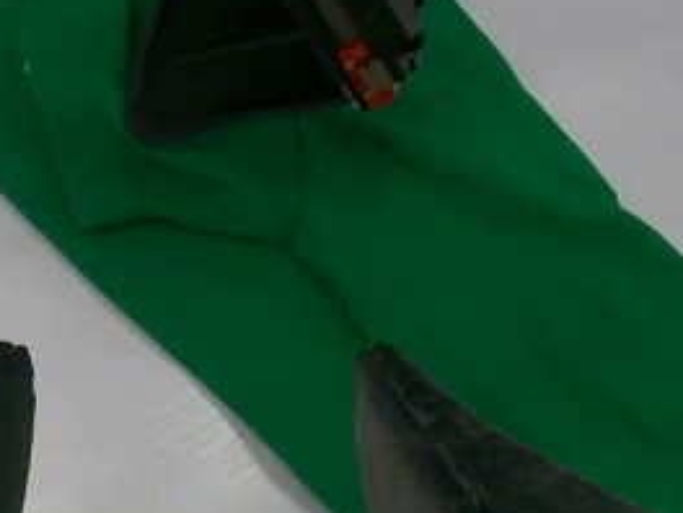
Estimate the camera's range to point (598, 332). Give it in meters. 0.367 m
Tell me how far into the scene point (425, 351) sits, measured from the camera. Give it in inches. 13.8 in
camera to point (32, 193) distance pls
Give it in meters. 0.339 m
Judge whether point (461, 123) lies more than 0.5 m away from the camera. nope
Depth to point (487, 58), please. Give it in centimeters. 39.6 cm
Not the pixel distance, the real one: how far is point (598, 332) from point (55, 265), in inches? 7.5 in
